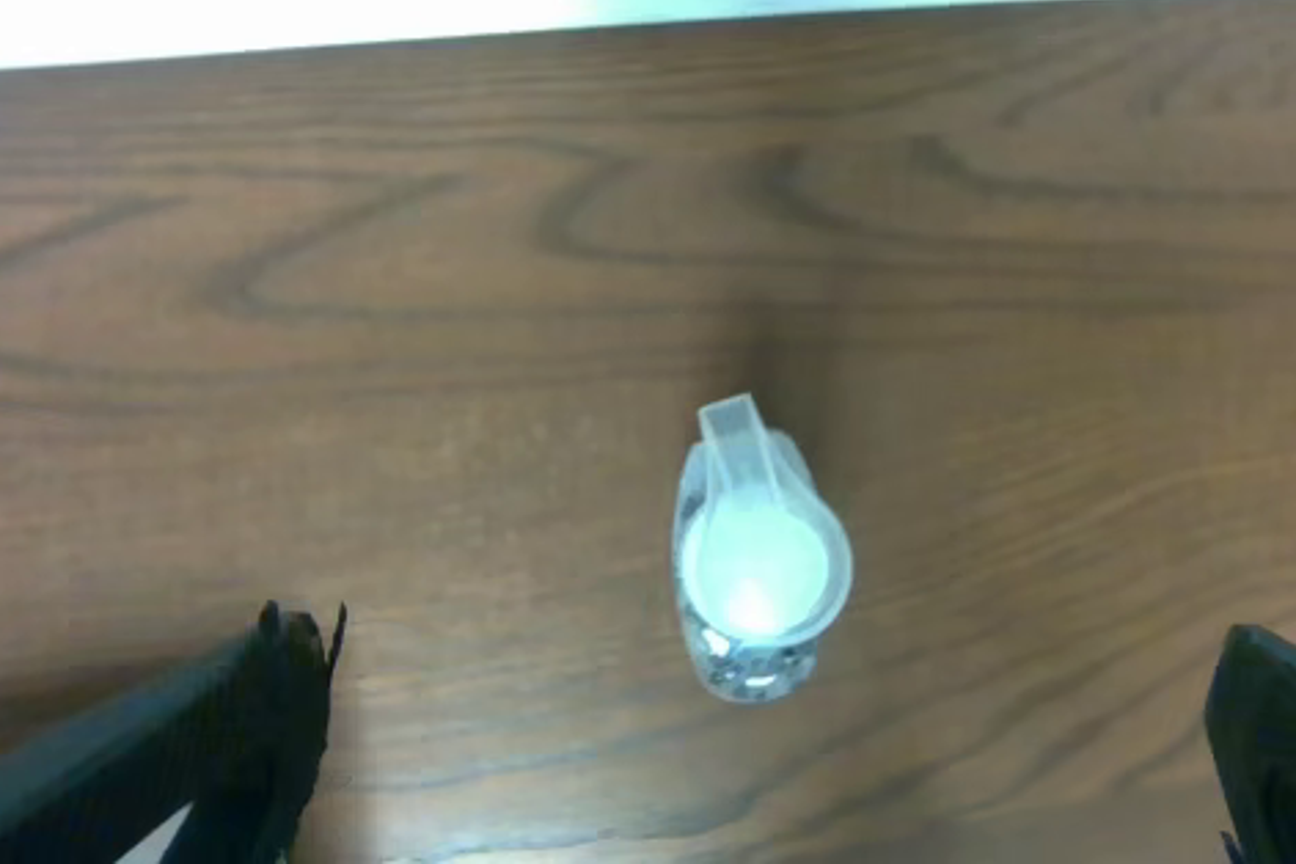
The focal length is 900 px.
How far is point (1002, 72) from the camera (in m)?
0.41
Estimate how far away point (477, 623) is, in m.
0.34
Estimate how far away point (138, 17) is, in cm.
33.9
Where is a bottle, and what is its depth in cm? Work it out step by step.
Location: (763, 551)
Opposite edges: (672, 557), (844, 538)
Apparent size = √((844 - 672)² + (557 - 538)²) = 173 px
Actual size ≈ 4.7 cm
Distance from the camera = focal length × actual size / apparent size = 900 × 4.7 / 173 = 24.5 cm
